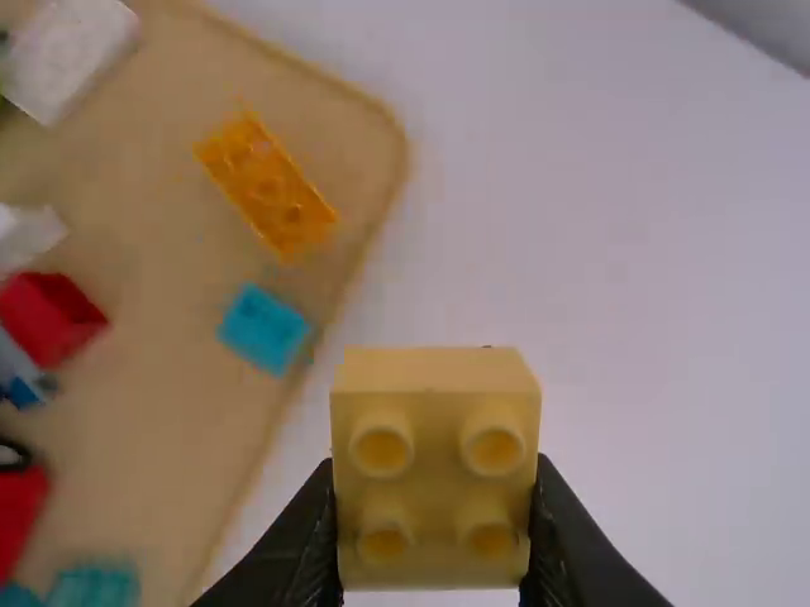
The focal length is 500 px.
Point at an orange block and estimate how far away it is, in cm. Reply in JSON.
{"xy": [243, 157], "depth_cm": 21.3}
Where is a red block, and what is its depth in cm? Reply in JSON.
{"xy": [48, 316], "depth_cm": 19.9}
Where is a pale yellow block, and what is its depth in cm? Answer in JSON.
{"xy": [437, 424], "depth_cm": 8.1}
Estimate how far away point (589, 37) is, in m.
0.249
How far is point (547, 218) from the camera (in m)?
0.246
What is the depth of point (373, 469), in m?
0.081
